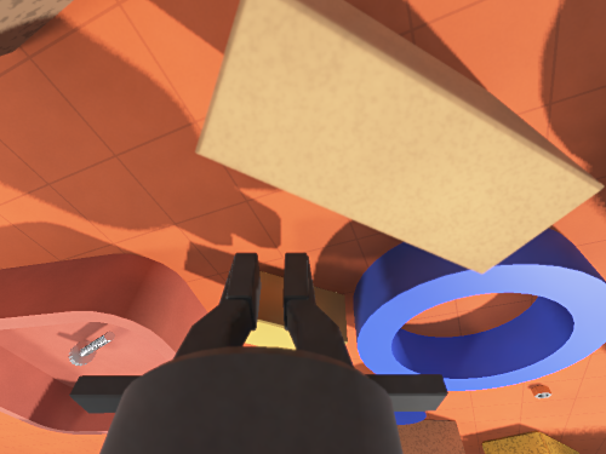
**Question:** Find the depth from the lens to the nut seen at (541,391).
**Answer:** 22.2 centimeters

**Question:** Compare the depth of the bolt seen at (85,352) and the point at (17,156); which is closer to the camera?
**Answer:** The point at (17,156)

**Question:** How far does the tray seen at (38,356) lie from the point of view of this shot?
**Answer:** 22.2 centimeters

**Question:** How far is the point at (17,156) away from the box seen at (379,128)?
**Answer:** 13.7 centimeters

